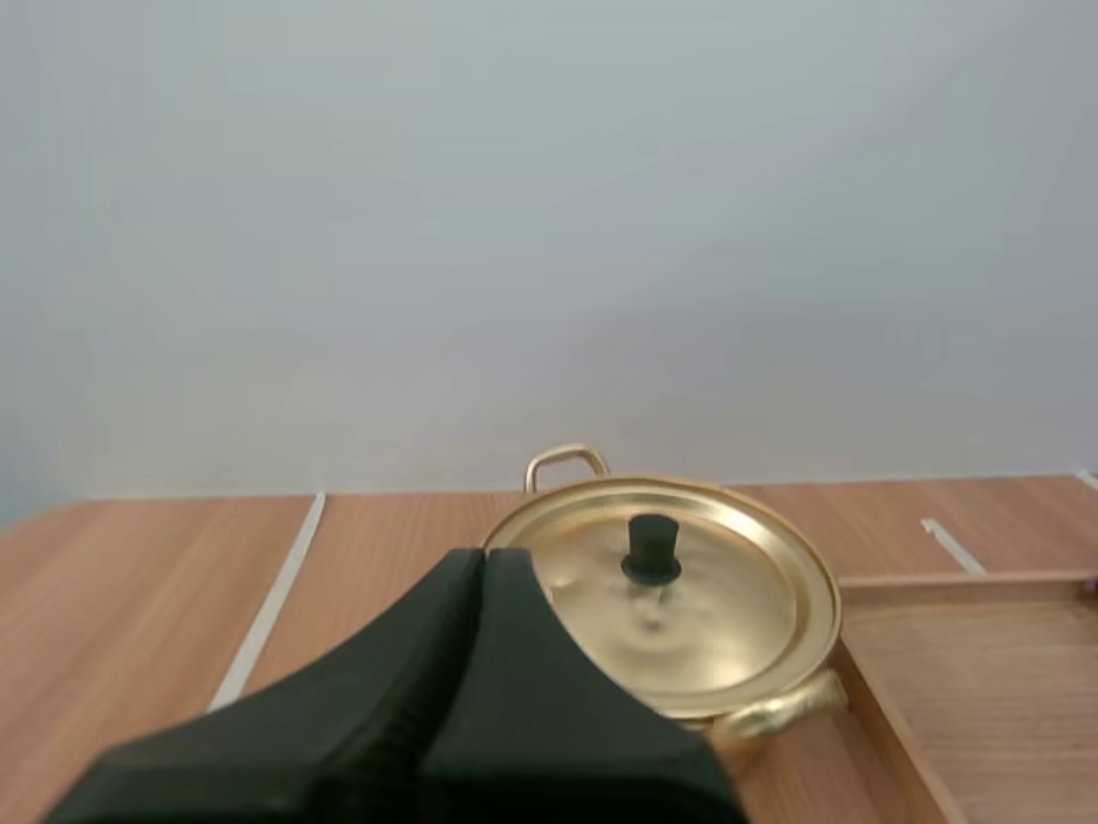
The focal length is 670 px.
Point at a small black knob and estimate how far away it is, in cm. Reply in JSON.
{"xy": [649, 565], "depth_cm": 30.3}
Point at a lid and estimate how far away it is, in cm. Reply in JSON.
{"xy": [699, 599], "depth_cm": 29.3}
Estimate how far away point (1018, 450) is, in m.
0.53
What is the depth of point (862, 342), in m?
0.49
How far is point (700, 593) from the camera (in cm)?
29.8
